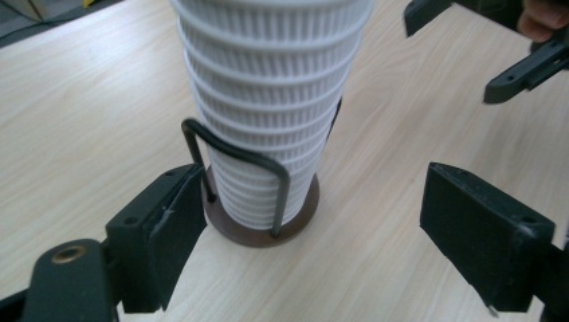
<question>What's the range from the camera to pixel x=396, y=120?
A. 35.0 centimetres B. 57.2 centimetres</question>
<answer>A</answer>
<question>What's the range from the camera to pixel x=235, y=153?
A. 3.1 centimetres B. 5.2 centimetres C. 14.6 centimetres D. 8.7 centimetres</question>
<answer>C</answer>
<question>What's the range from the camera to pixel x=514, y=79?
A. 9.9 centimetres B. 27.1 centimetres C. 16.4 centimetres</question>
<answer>C</answer>
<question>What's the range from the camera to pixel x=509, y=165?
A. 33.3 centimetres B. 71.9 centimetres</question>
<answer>A</answer>
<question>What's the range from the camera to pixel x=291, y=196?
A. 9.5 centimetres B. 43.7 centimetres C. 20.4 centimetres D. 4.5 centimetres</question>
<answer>C</answer>
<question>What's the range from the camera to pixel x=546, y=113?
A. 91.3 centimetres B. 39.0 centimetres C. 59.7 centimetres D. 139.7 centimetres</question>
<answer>B</answer>
